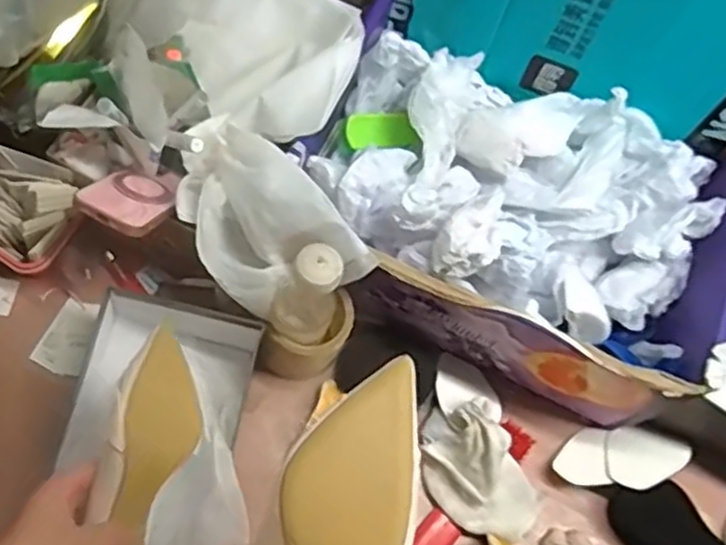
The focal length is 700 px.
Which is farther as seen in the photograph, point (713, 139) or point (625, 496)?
point (713, 139)

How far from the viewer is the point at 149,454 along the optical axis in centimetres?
50.3

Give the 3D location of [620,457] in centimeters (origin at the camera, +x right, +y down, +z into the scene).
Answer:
(23.4, 17.7, 74.2)

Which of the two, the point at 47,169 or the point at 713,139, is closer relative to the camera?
the point at 47,169

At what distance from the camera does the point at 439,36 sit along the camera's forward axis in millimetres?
806

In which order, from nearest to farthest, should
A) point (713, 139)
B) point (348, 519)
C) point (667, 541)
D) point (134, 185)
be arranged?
point (348, 519) → point (134, 185) → point (667, 541) → point (713, 139)

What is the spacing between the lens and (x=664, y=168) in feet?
2.554

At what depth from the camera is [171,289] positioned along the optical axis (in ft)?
2.299

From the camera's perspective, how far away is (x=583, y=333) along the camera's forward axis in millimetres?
703

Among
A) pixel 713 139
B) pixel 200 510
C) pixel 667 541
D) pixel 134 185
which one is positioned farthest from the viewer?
pixel 713 139

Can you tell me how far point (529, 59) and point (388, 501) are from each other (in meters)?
0.554

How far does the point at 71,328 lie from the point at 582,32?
57.9 centimetres

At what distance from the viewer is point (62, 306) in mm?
697

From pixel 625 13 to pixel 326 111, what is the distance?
0.281 meters

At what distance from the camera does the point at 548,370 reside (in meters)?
0.708

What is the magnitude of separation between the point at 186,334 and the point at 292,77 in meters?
0.273

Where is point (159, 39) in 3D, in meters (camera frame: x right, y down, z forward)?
(-0.209, -0.238, 0.695)

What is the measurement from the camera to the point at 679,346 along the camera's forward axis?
2.284 ft

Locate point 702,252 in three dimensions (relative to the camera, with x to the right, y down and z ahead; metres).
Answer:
(0.304, -0.018, 0.750)

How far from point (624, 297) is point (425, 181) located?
20.8 cm

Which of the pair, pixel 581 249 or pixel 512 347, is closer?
pixel 512 347

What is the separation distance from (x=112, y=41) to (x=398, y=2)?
0.310 metres

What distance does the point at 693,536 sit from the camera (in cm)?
71.6
